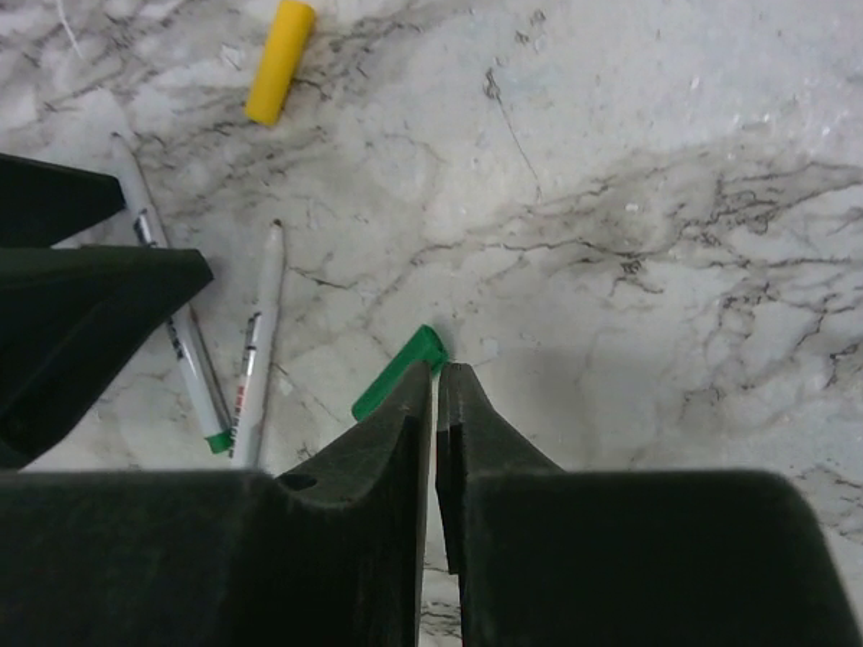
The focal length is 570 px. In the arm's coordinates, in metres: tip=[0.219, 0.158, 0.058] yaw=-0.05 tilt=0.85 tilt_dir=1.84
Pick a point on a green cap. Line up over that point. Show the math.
Green cap: pixel (424, 347)
Spot straight below the gripper: (484, 347)
Gap right in the image ~ -0.019 m
Gap up in the image ~ 0.000 m
Image right, in the arm's axes = (cos(yaw), sin(yaw)) = (cos(-0.05), sin(-0.05)) = (0.999, -0.050)
Image up, in the arm's axes = (-sin(yaw), cos(yaw)) = (0.050, 0.999)
Move = gap right * image right + gap up * image up = -0.019 * (0.999, -0.050) + 0.000 * (0.050, 0.999) = (-0.019, 0.001) m
Target = tip + move = (0.219, 0.158) + (-0.019, 0.001) = (0.200, 0.159) m
Length of the move = sqrt((-0.019)**2 + 0.001**2) = 0.019 m
Lined up to begin with (within 0.02 m)? 0.019 < 0.02, so yes
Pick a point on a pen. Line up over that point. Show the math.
Pen: pixel (183, 333)
Spot straight below the gripper: (484, 347)
Gap right in the image ~ -0.122 m
Gap up in the image ~ 0.000 m
Image right, in the arm's axes = (cos(yaw), sin(yaw)) = (cos(-0.05), sin(-0.05)) = (0.999, -0.050)
Image up, in the arm's axes = (-sin(yaw), cos(yaw)) = (0.050, 0.999)
Move = gap right * image right + gap up * image up = -0.122 * (0.999, -0.050) + 0.000 * (0.050, 0.999) = (-0.122, 0.006) m
Target = tip + move = (0.219, 0.158) + (-0.122, 0.006) = (0.097, 0.164) m
Length of the move = sqrt((-0.122)**2 + 0.006**2) = 0.122 m
Lined up to begin with (within 0.02 m)? 0.122 >= 0.02, so no
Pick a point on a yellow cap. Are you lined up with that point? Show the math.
Yellow cap: pixel (293, 23)
Spot straight below the gripper: (484, 347)
Gap right in the image ~ -0.061 m
Gap up in the image ~ 0.107 m
Image right, in the arm's axes = (cos(yaw), sin(yaw)) = (cos(-0.05), sin(-0.05)) = (0.999, -0.050)
Image up, in the arm's axes = (-sin(yaw), cos(yaw)) = (0.050, 0.999)
Move = gap right * image right + gap up * image up = -0.061 * (0.999, -0.050) + 0.107 * (0.050, 0.999) = (-0.056, 0.110) m
Target = tip + move = (0.219, 0.158) + (-0.056, 0.110) = (0.163, 0.268) m
Length of the move = sqrt((-0.056)**2 + 0.110**2) = 0.123 m
Lined up (within 0.02 m)? 0.123 >= 0.02, so no
